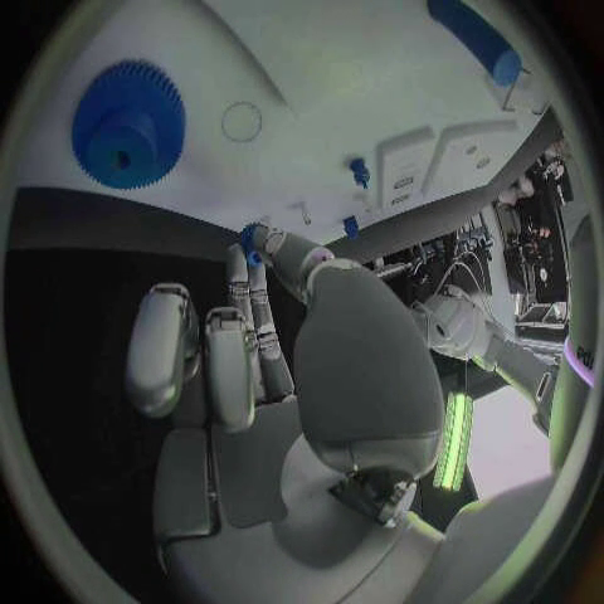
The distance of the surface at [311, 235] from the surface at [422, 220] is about 27.0 cm.
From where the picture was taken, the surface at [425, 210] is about 25.2 cm away.
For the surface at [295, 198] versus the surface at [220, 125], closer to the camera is the surface at [220, 125].
